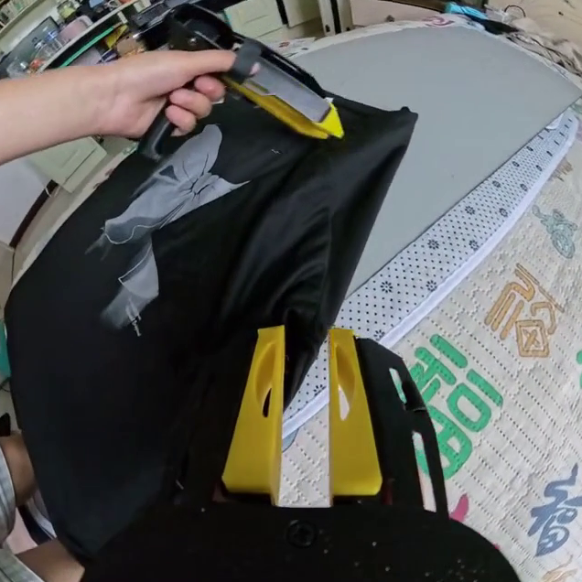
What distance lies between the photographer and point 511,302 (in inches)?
7.71

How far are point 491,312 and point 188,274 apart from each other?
0.307m

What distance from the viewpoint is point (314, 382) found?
0.688 feet

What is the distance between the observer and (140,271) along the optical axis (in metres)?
0.293

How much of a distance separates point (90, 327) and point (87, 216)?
0.240 meters

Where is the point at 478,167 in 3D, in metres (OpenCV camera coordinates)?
(0.225, -0.165, 0.256)

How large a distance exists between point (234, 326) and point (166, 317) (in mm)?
84

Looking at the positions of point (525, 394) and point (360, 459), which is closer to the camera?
point (360, 459)

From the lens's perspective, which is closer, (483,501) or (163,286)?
(483,501)

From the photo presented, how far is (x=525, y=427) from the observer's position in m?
0.148

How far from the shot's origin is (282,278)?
23.8cm

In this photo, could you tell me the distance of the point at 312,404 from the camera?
205 mm

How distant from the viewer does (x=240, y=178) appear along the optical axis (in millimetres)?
311

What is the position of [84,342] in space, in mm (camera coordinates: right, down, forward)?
(-277, 56, 282)

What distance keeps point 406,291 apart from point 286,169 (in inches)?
7.75

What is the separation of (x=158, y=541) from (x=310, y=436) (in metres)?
0.186

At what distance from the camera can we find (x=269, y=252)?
9.94 inches

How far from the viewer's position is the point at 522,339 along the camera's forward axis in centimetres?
18.0

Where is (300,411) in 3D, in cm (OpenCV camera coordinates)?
(0.7, 10.2, 20.5)

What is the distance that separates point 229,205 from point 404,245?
0.197m

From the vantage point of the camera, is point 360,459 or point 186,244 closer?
point 360,459

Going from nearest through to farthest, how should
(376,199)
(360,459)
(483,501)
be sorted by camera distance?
(360,459) → (483,501) → (376,199)

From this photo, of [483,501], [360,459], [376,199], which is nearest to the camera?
[360,459]
